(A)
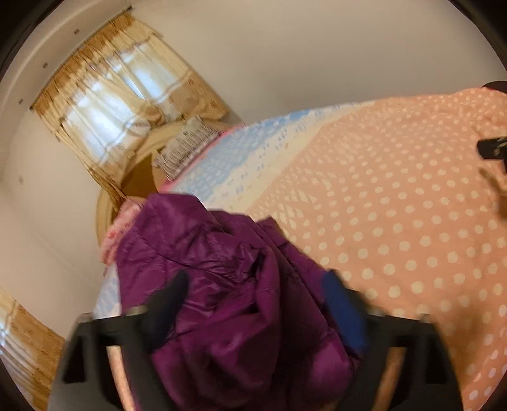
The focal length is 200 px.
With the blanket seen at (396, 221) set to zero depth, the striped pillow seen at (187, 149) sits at 129.3 cm.
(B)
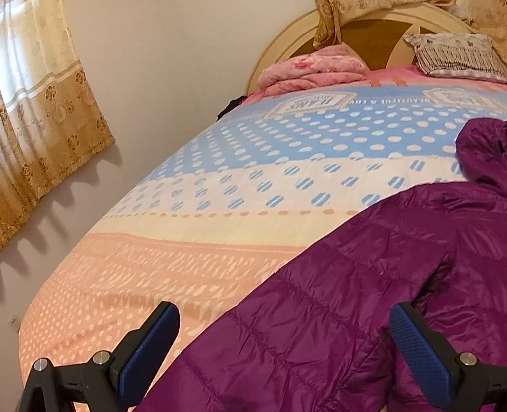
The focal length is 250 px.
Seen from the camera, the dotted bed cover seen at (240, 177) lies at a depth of 49.3 cm.
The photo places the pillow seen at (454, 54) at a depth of 85.0 cm.
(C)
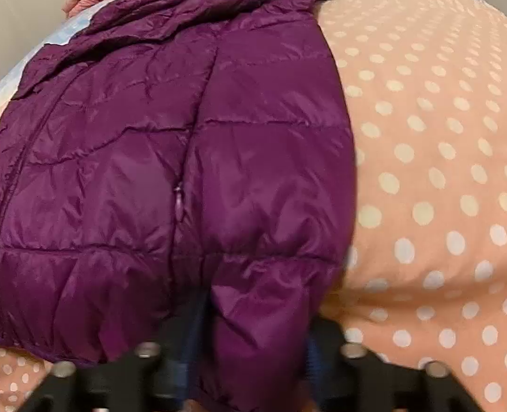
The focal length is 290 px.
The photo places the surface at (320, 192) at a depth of 9.8 cm.
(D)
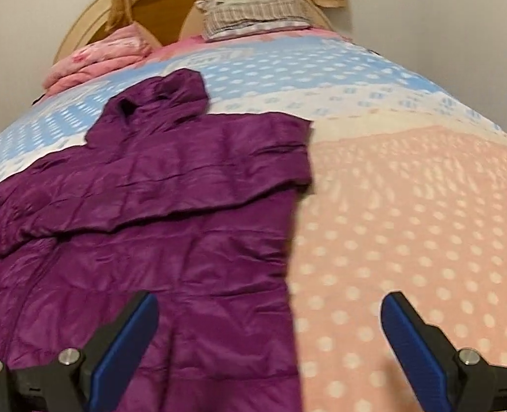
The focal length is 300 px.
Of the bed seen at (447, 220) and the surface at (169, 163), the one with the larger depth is the surface at (169, 163).
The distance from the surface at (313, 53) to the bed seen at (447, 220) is 73.7 cm.
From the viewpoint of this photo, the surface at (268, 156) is 28.8 cm away.
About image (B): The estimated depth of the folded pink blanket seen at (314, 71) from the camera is 109.6 cm.
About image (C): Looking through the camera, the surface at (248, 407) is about 7.6 cm away.
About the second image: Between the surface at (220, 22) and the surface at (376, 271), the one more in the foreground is the surface at (376, 271).
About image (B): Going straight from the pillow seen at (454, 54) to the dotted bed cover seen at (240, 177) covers 137.2 cm.
